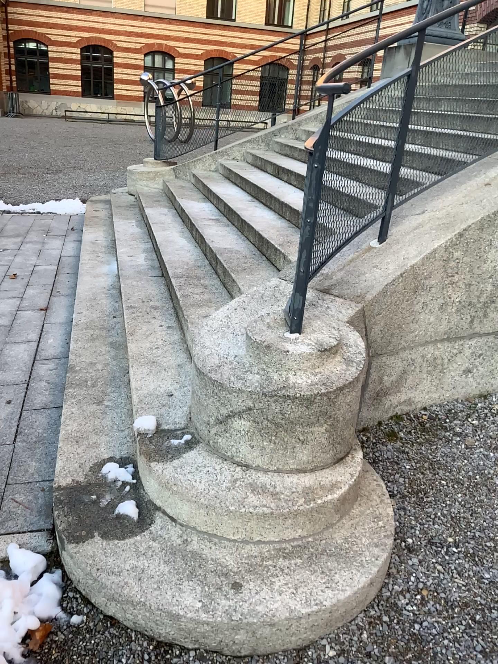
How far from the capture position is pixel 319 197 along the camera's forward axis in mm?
2465

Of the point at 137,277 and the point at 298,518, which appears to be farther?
the point at 137,277

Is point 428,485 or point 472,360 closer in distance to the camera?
point 428,485

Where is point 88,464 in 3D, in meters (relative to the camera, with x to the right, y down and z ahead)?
(-0.66, 0.58, 2.26)

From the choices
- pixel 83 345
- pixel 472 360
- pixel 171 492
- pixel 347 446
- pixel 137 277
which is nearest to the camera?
pixel 171 492

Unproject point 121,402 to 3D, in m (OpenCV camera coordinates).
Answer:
(-0.62, 0.38, 2.69)

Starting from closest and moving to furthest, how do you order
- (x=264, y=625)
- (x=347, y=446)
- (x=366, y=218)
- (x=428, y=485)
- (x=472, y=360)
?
(x=264, y=625) < (x=347, y=446) < (x=428, y=485) < (x=366, y=218) < (x=472, y=360)

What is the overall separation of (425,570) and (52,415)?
6.09 ft

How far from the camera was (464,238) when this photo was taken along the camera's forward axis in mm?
2777

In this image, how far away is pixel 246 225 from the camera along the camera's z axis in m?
4.34

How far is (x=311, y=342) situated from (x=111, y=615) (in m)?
1.14

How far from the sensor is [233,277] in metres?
3.43

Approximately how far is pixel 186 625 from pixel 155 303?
2181mm

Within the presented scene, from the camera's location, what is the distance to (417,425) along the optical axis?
9.51 feet

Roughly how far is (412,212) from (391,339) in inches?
28.1

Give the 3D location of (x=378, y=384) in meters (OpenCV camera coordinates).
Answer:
(0.67, 0.30, 2.81)

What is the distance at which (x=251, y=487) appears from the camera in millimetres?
1937

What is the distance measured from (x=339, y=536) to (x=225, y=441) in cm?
53

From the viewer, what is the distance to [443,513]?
2295mm

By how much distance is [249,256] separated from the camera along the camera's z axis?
12.4 ft

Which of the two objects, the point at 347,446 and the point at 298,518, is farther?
the point at 347,446

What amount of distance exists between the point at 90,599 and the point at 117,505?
0.32 meters

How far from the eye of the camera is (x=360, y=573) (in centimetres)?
182
